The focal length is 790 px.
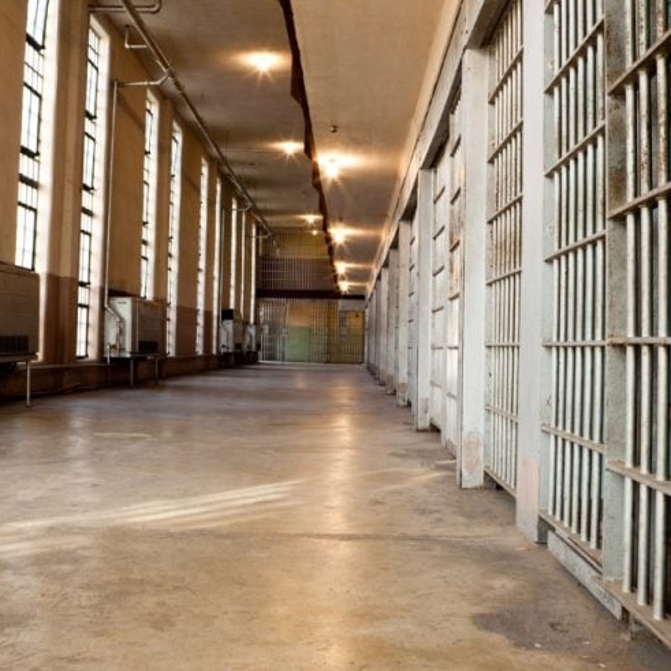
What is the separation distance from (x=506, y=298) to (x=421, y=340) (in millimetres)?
5219

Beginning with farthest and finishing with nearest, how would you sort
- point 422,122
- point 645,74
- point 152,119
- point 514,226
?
1. point 152,119
2. point 422,122
3. point 514,226
4. point 645,74

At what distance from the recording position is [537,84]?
440cm

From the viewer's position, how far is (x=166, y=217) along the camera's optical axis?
71.5ft

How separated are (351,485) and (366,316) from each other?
3621 cm

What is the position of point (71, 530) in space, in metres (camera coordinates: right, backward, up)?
(-1.43, -4.28, -1.06)

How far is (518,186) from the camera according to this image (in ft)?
17.1

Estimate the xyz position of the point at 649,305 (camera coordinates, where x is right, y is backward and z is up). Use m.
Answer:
(1.17, -2.98, 0.11)

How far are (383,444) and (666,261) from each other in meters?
6.03

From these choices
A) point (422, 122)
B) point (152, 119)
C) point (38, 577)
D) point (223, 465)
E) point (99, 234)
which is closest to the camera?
point (38, 577)

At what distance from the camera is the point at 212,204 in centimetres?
2949

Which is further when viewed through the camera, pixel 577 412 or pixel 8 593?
pixel 577 412

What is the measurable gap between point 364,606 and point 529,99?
296 cm

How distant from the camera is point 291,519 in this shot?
15.5 feet

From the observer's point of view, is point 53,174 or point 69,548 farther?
point 53,174

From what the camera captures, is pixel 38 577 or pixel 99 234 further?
pixel 99 234

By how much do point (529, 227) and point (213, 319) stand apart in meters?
26.4

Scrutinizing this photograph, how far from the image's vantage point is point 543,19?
4331 millimetres

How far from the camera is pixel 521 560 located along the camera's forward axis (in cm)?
400

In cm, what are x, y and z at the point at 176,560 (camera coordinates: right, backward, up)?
(-75, -378, -107)

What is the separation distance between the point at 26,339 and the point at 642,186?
33.3 feet

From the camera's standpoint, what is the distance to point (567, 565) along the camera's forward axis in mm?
3806

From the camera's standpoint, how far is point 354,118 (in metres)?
12.0
